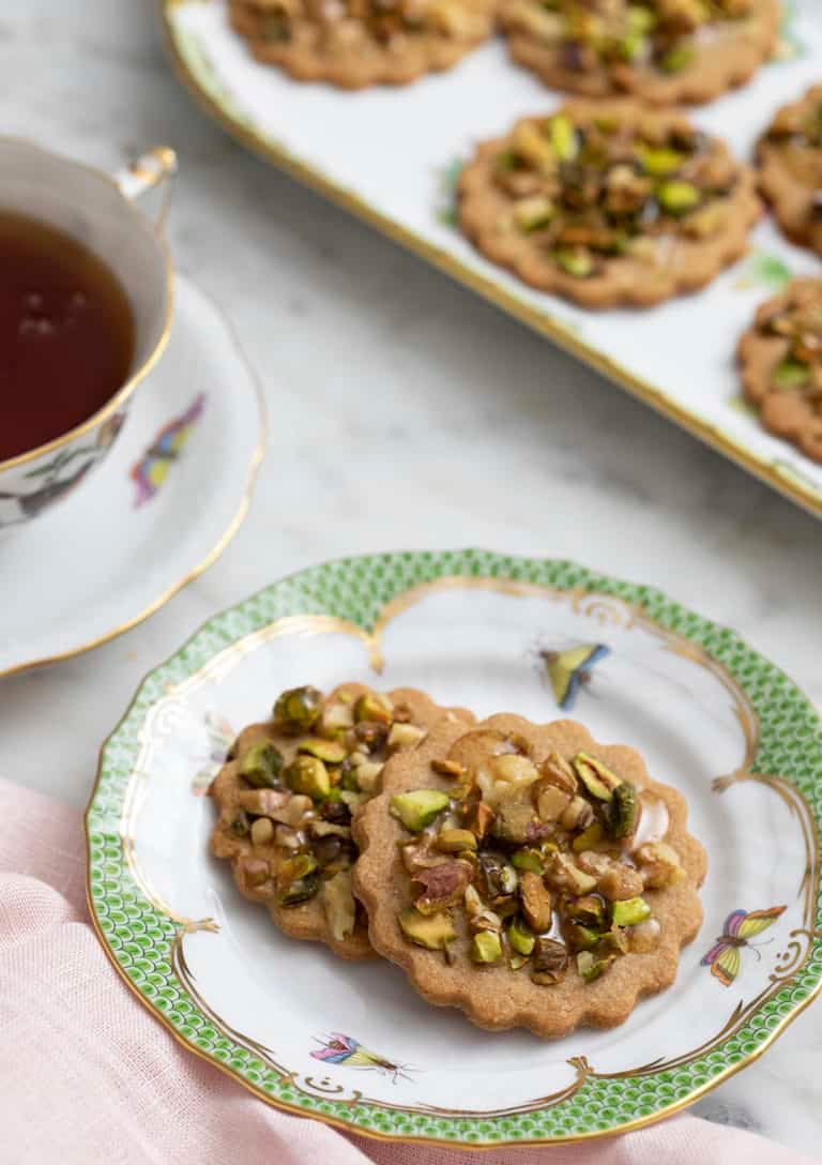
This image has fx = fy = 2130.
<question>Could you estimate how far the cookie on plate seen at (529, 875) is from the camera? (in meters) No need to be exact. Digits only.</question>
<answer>0.39</answer>
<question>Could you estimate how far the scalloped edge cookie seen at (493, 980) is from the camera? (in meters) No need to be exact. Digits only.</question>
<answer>0.39</answer>
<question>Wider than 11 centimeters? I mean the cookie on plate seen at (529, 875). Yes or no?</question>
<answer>No.</answer>
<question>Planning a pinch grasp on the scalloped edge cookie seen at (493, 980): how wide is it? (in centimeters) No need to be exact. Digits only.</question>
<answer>6</answer>
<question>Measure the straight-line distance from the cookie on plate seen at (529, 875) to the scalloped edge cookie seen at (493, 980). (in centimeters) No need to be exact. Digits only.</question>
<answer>2</answer>
